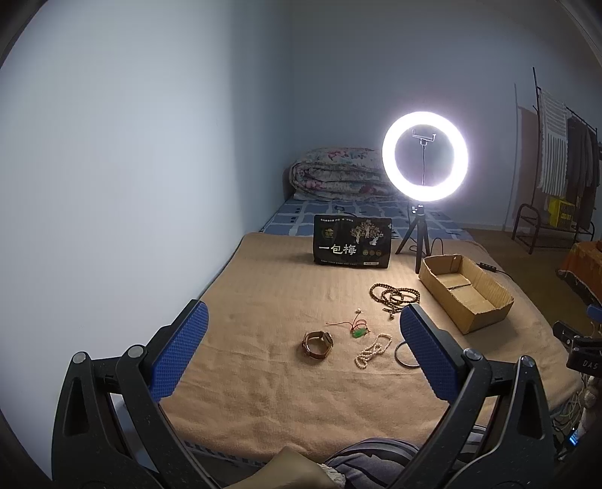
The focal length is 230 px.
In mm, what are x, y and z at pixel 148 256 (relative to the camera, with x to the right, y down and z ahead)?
(-310, 38, 394)

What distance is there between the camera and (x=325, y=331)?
460mm

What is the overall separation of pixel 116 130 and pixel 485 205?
101.76 inches

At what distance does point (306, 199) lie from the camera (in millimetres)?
1466

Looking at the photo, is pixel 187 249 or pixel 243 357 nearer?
pixel 243 357

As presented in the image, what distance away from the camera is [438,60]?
129.2 cm

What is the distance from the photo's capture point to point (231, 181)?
0.75m

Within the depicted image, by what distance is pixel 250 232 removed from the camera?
0.91 meters

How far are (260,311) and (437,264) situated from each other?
0.52 m

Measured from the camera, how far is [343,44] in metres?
1.39

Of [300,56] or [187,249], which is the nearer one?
[187,249]

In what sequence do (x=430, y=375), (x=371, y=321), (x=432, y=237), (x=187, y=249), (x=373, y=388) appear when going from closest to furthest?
1. (x=430, y=375)
2. (x=373, y=388)
3. (x=371, y=321)
4. (x=187, y=249)
5. (x=432, y=237)

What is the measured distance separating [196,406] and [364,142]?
1.91 metres

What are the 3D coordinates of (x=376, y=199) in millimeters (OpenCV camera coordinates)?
(478, -244, 1429)

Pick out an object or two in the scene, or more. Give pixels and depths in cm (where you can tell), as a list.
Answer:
- brown watch (318,343): 43.0 cm
- pearl strand (373,351)
- tan blanket (263,301): 55.4 cm
- folded quilt (339,175): 139.3 cm

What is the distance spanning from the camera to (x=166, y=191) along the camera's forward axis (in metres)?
0.44

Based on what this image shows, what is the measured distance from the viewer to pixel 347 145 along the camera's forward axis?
5.757ft

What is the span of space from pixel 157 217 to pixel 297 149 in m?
1.59
